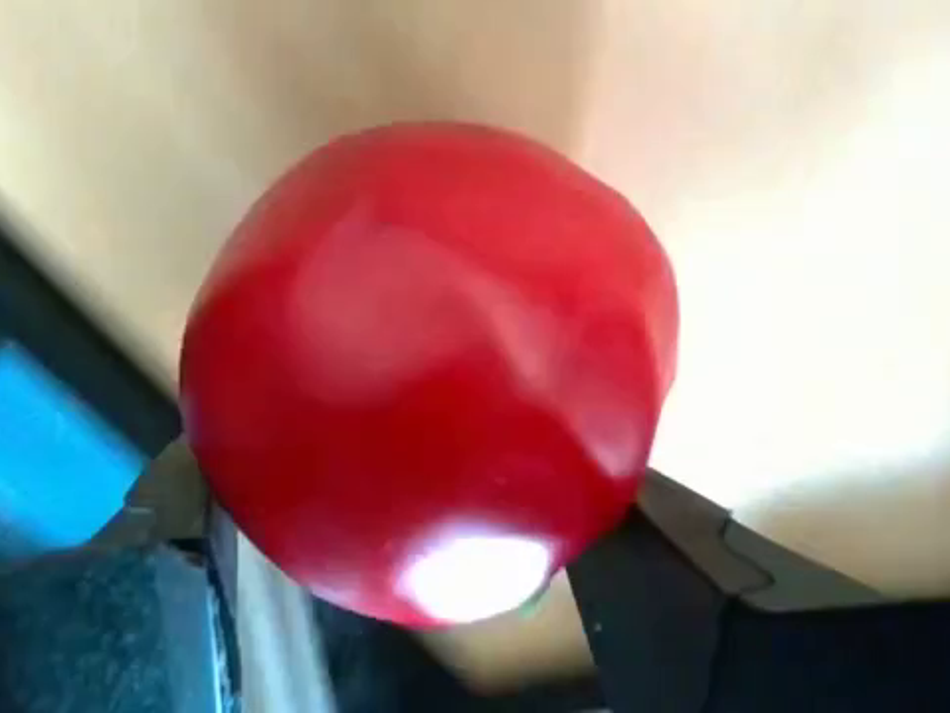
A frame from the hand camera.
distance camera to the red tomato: 63 mm
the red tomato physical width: 55 mm
